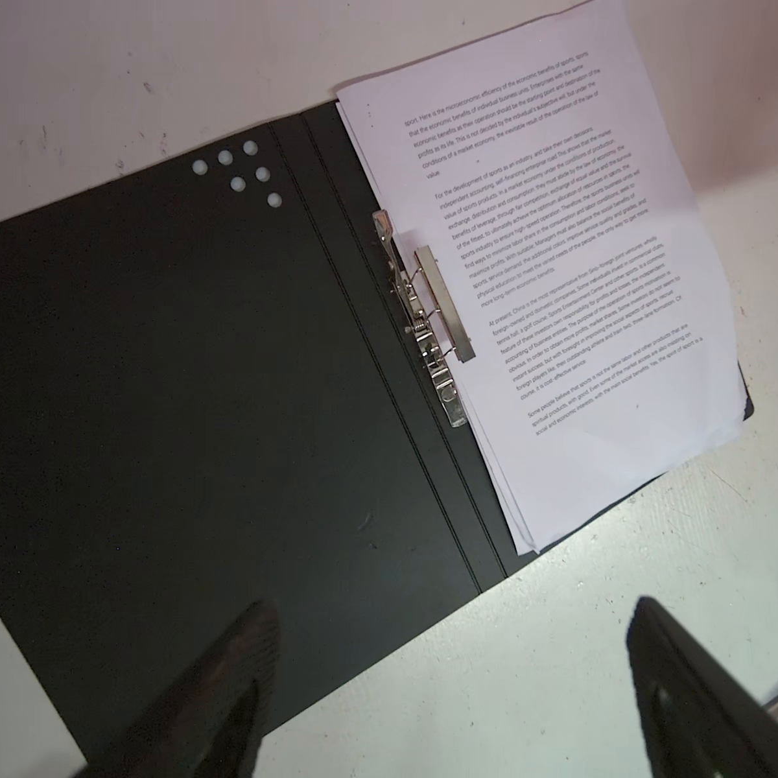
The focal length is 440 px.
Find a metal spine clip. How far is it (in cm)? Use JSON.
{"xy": [419, 328], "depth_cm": 27.6}
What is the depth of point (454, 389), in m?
0.284
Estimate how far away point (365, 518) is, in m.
0.273
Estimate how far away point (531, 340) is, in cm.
29.8
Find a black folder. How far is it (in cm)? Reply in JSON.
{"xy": [137, 374], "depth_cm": 24.2}
